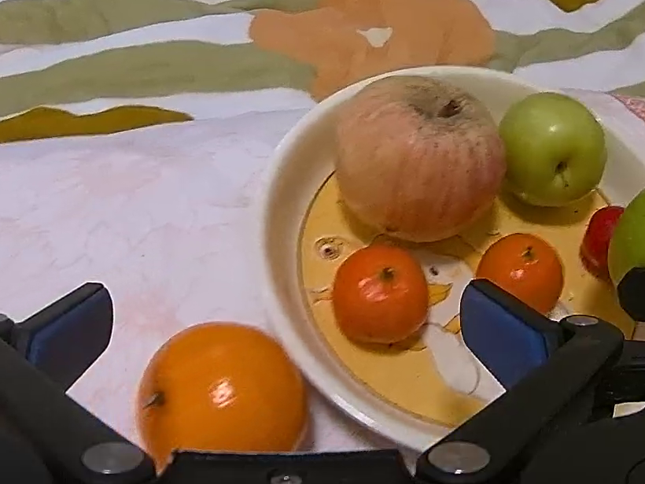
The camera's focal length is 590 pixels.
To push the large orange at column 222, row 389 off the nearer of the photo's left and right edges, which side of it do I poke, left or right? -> right
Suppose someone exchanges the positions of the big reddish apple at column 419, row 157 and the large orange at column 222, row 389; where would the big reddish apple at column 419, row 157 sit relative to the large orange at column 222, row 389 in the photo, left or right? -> left
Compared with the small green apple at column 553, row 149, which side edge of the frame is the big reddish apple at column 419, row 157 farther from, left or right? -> right
